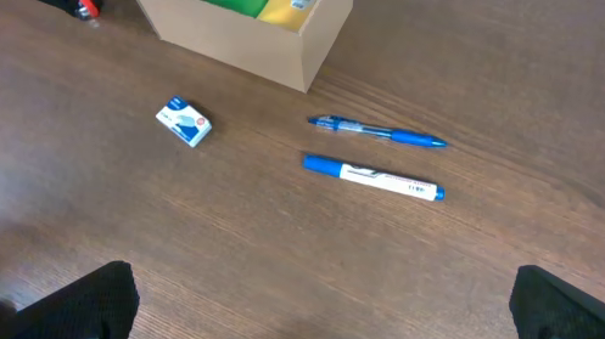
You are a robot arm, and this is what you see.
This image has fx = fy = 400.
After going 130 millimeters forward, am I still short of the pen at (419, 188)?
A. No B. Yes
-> B
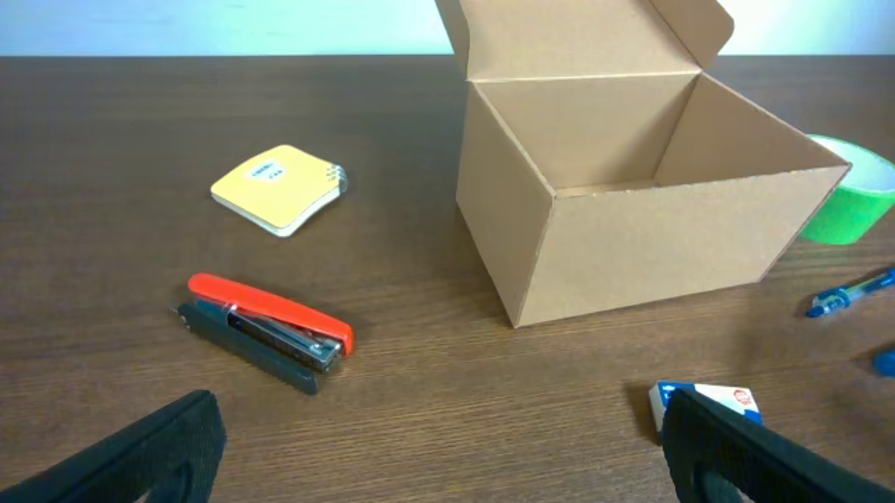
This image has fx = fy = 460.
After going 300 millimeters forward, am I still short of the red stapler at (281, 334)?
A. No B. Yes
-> A
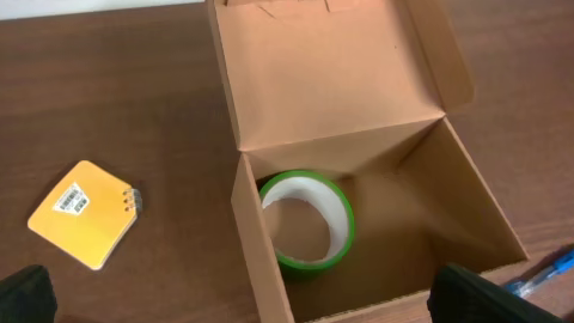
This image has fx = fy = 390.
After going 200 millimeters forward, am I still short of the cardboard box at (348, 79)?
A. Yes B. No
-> A
